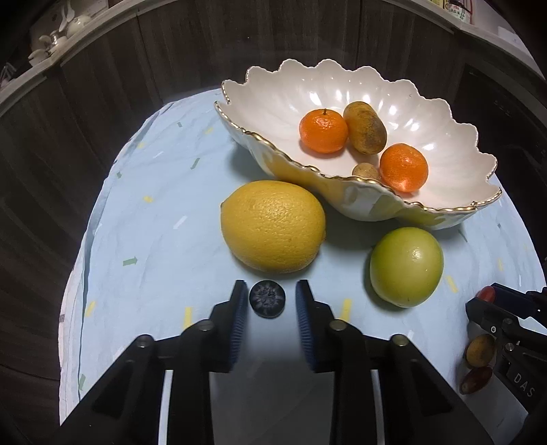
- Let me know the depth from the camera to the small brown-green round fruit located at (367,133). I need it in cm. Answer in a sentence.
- Looking through the camera, the small brown-green round fruit located at (367,133) is about 14.8 cm away.
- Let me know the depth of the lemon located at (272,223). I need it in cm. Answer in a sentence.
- Looking through the camera, the lemon located at (272,223) is about 9.8 cm away.
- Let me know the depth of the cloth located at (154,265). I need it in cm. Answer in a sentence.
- Looking through the camera, the cloth located at (154,265) is about 13.5 cm away.
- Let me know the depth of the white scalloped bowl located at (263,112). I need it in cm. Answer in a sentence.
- Looking through the camera, the white scalloped bowl located at (263,112) is about 20.0 cm away.
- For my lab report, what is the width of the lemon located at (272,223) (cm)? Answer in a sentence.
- Side to side, the width of the lemon located at (272,223) is about 5.5 cm.
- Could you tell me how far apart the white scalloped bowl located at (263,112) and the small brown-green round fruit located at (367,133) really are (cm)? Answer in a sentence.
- The distance from the white scalloped bowl located at (263,112) to the small brown-green round fruit located at (367,133) is 11.4 cm.
